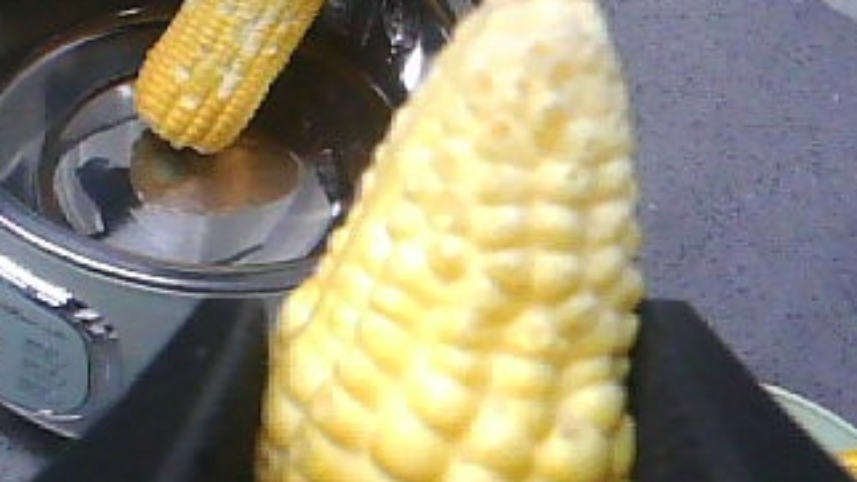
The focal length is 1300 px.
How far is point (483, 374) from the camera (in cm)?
10.5
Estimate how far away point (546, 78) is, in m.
0.108
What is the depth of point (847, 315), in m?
0.658
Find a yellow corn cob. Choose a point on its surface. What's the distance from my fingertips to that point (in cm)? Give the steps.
Where the fingertips would meet: pixel (444, 390), depth ≈ 12.0 cm
Yellow corn cob: pixel (445, 430), depth ≈ 10.4 cm
Ahead = object depth - fingertip depth = 10.4 - 12.0 = -1.6 cm
Right of the fingertips ≈ 0.0 cm
Down from the fingertips ≈ -0.1 cm
Distance = √(ahead² + right² + down²) = √((-1.6)² + 0.0² + (-0.1)²) = 1.6 cm
